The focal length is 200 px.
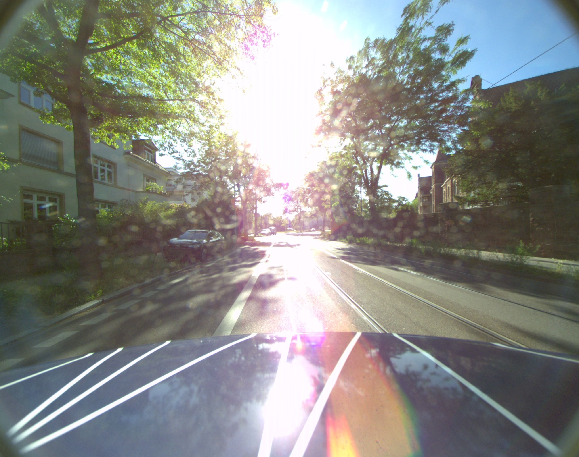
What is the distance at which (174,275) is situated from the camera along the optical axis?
7668 millimetres

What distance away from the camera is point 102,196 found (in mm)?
15084

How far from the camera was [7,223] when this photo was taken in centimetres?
986

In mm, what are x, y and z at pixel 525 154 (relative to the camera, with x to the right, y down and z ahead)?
(13578, -4379, 11749)

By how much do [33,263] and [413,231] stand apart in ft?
66.9

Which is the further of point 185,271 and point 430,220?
point 430,220

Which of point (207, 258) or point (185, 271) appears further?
point (207, 258)

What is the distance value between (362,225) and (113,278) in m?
24.3

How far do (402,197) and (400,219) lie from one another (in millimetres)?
66594

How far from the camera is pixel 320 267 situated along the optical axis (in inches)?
339

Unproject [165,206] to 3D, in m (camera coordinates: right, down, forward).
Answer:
(-11.66, -2.28, 19.02)

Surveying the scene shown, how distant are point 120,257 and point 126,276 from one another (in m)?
5.51

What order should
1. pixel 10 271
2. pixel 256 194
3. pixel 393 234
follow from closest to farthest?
pixel 10 271
pixel 393 234
pixel 256 194

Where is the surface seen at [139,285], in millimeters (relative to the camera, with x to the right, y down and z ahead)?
(-4458, 1619, 5981)

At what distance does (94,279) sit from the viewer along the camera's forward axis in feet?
17.5

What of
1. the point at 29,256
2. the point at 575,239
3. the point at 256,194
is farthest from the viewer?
the point at 256,194

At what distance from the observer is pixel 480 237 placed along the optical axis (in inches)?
418

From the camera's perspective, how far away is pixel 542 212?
26.1 feet

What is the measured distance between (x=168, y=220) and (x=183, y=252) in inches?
441

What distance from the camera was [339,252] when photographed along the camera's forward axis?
13.7 m

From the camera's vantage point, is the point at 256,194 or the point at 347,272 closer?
the point at 347,272

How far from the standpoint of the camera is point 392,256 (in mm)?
11578

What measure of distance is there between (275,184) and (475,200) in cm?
2917
